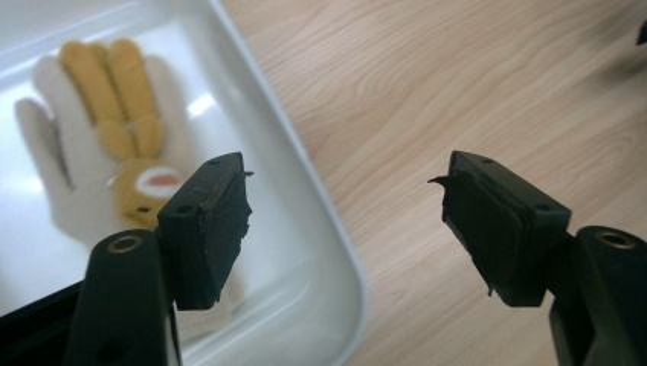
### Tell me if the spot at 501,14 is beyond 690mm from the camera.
no

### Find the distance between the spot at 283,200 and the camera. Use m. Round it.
0.25m

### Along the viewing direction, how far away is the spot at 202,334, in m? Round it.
0.23m

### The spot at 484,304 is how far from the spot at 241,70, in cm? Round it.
27cm

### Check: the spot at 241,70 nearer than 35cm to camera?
yes

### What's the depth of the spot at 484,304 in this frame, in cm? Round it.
27cm

